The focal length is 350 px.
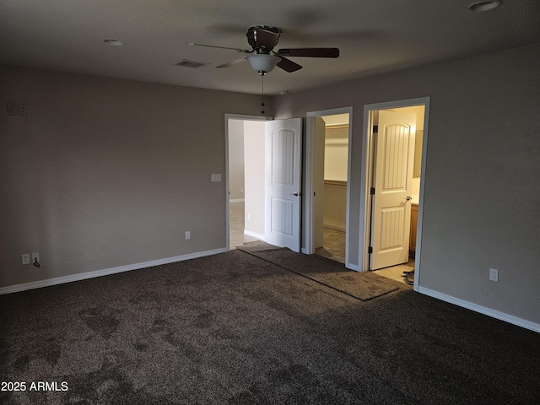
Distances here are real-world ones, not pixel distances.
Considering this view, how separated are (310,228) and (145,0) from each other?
3.92m

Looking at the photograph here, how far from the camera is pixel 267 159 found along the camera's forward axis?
19.4 ft

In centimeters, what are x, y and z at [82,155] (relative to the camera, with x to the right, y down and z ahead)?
(-225, -56, 424)

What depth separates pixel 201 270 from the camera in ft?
15.4

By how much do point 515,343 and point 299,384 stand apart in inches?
74.4

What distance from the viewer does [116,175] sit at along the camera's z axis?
4484 mm

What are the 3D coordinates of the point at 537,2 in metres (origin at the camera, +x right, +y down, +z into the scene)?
(1.60, -1.20, 2.12)

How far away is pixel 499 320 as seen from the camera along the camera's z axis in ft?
10.9

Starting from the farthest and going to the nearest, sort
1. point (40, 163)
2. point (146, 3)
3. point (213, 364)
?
point (40, 163) > point (213, 364) > point (146, 3)

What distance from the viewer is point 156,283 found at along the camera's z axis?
424 cm

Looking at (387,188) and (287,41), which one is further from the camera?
(387,188)

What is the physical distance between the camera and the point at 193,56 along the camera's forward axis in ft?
11.1

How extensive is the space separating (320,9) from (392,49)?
115cm

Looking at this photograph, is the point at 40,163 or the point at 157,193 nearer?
the point at 40,163

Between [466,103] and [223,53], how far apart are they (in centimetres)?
237

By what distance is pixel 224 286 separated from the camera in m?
4.13

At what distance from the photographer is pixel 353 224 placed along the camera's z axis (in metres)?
4.71

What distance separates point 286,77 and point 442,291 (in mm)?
2990

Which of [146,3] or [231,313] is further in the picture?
[231,313]

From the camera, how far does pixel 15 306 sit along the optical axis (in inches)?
141

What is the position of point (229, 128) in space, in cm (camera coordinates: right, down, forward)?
(-119, -218, 1046)

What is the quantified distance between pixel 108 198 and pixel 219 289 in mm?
1852

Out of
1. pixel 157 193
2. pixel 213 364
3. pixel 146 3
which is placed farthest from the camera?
pixel 157 193
